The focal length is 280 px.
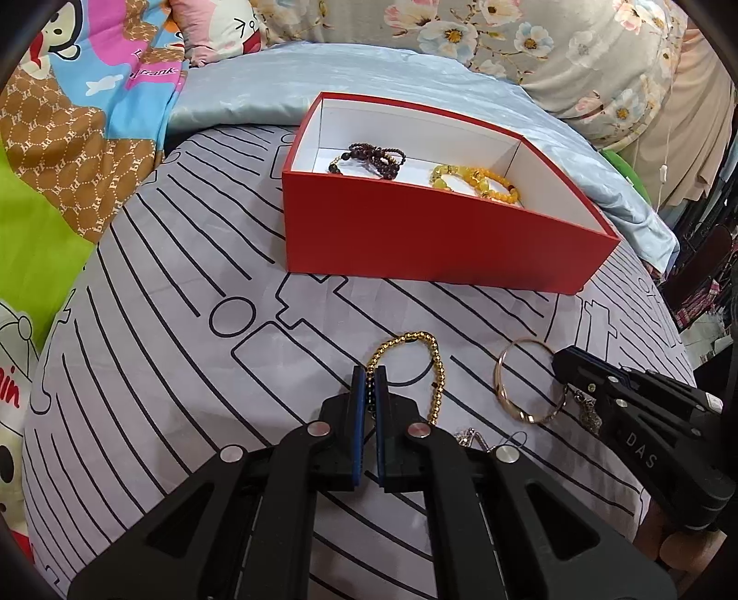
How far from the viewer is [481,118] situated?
0.351 metres

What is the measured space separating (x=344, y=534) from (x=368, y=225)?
0.143 metres

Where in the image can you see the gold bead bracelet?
(415,344)

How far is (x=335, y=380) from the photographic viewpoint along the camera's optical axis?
0.426ft

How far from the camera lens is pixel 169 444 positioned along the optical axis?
0.306 ft

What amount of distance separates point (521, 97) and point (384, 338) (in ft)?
3.865

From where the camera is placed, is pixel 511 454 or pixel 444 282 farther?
pixel 444 282

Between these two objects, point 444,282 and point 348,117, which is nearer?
point 444,282

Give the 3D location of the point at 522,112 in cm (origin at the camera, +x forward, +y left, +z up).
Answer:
(58.0, -43.0, 52.4)

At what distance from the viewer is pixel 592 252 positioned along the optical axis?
5.99 inches

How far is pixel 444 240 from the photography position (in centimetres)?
14.5

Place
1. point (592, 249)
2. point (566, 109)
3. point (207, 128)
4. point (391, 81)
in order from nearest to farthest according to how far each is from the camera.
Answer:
point (592, 249) → point (207, 128) → point (391, 81) → point (566, 109)

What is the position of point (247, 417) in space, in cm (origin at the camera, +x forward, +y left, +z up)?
(11.1, 5.4, -5.3)

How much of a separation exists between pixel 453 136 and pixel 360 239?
0.677ft

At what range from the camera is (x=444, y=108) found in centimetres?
34.5

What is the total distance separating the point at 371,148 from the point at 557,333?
0.232 meters

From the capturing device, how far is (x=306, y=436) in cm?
7.0

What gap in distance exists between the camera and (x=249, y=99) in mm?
259
